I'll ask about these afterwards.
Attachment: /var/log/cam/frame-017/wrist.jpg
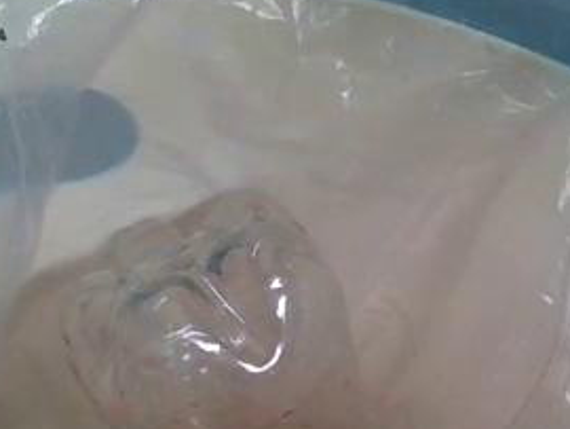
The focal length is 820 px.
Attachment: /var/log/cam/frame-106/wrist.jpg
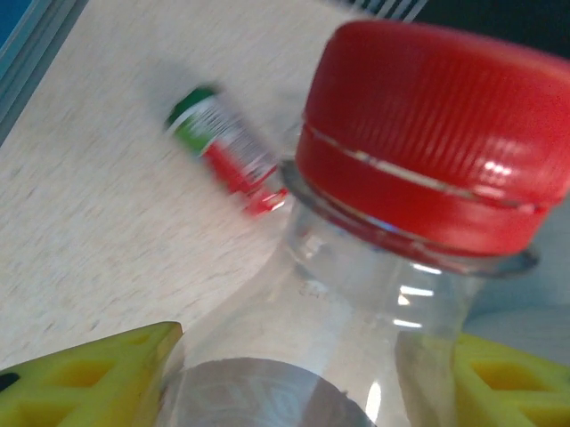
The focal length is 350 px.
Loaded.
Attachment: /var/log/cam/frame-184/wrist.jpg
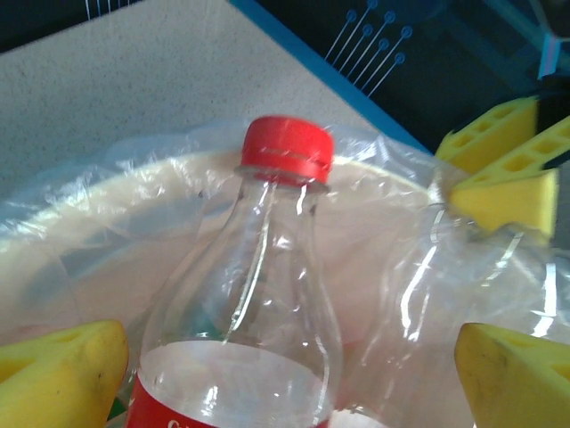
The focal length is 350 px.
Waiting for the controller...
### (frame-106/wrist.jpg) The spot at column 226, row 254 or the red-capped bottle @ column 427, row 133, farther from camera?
the spot at column 226, row 254

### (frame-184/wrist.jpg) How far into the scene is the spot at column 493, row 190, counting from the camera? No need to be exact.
14 cm

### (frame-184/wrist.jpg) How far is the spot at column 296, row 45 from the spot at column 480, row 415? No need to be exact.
68 cm

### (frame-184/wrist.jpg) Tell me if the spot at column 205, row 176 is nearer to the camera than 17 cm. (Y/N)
Y

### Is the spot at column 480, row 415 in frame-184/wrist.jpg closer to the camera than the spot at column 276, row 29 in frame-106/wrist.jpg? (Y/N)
Y

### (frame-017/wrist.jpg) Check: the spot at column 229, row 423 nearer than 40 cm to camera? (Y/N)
Y

